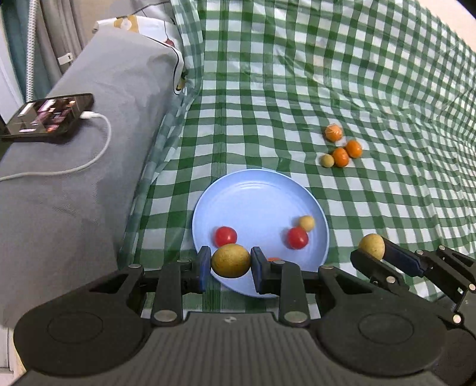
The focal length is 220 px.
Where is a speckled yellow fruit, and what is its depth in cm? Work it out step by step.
Pixel: (230, 260)
Endpoints: (231, 243), (231, 278)
Apparent size = 278 − 243 = 35 px
Actual size ≈ 2.2 cm
Depth = focal length × actual size ÷ apparent size = 220 × 2.2 ÷ 35 = 13.8 cm
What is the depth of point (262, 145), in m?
0.41
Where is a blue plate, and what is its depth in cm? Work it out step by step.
Pixel: (260, 202)
Endpoints: (196, 204), (328, 227)
Apparent size = √((328 − 196)² + (227 − 204)²) = 134 px
Actual size ≈ 19.7 cm
Depth = focal length × actual size ÷ apparent size = 220 × 19.7 ÷ 134 = 32.3 cm
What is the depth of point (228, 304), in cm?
26.4
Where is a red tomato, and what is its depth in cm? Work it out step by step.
Pixel: (225, 235)
Endpoints: (214, 238), (236, 232)
Apparent size = √((236 − 214)² + (238 − 232)²) = 23 px
Actual size ≈ 3.0 cm
Depth = focal length × actual size ÷ apparent size = 220 × 3.0 ÷ 23 = 28.7 cm
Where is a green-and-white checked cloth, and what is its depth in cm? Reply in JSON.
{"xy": [276, 70], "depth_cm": 50.5}
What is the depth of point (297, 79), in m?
0.51
